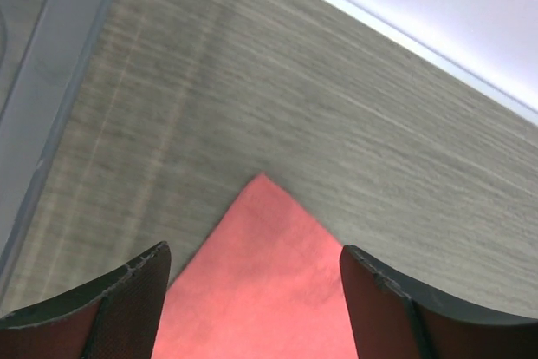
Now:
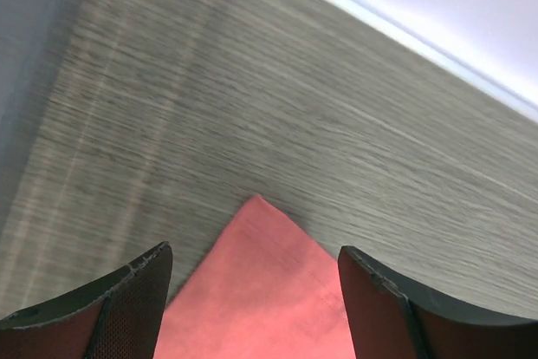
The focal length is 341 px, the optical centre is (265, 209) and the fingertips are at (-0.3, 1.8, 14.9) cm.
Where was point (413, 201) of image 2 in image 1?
[403, 183]
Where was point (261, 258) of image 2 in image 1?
[265, 232]
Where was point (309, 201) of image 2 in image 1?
[308, 181]
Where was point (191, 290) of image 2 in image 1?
[200, 260]
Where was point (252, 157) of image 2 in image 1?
[257, 140]
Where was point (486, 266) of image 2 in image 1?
[471, 245]
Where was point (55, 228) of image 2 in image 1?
[80, 200]
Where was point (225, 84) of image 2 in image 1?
[233, 74]
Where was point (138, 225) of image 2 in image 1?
[154, 199]
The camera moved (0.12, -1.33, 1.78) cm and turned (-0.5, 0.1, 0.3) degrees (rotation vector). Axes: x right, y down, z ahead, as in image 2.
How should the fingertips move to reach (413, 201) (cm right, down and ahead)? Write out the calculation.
Match in image 1: (403, 183)
Lens distortion: small
Corrected for the turn = (403, 183) rotated by (0.5, -0.1, -0.3) degrees = (402, 179)
Shift in y = 179 − 201 = -22 px
Pixels from centre = 179 − 209 = -30 px
Depth = (focal length × move down − pixels from centre × move ahead) ÷ shift = (341 × (-1.33) − (-30) × 1.78) ÷ (-22) = (-453.53 − (-53.4)) ÷ (-22) = -400.13 ÷ (-22) = 18.2 cm
Right of the camera = (x − centre x) × depth ÷ focal length = (413 − 265) × 18.2 ÷ 341 = 7.9 cm
Down from the camera = (y − centre y) × depth ÷ focal length = (201 − 209) × 18.2 ÷ 341 = -0.4 cm
From the fingertips = (right, down, depth) − fingertips = (7.9, -0.4, 18.2) − (-0.3, 1.8, 14.9) = (8.2, -2.2, 3.3) cm
Is that point where the fingertips would close? no
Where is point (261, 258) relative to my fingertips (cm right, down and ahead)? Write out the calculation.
Match in image 1: (265, 232)
Lens distortion: small
Corrected for the turn = (265, 232) rotated by (0.5, -0.1, -0.3) degrees = (265, 229)
Shift in y = 229 − 258 = -29 px
Pixels from centre = 229 − 209 = 20 px
Depth = (focal length × move down − pixels from centre × move ahead) ÷ shift = (341 × (-1.33) − 20 × 1.78) ÷ (-29) = (-453.53 − 35.6) ÷ (-29) = -489.13 ÷ (-29) = 16.9 cm
Right of the camera = (x − centre x) × depth ÷ focal length = (261 − 265) × 16.9 ÷ 341 = -0.2 cm
Down from the camera = (y − centre y) × depth ÷ focal length = (258 − 209) × 16.9 ÷ 341 = 2.4 cm
From the fingertips = (right, down, depth) − fingertips = (-0.2, 2.4, 16.9) − (-0.3, 1.8, 14.9) = (0.1, 0.6, 2.0) cm
Is that point where the fingertips would close? no
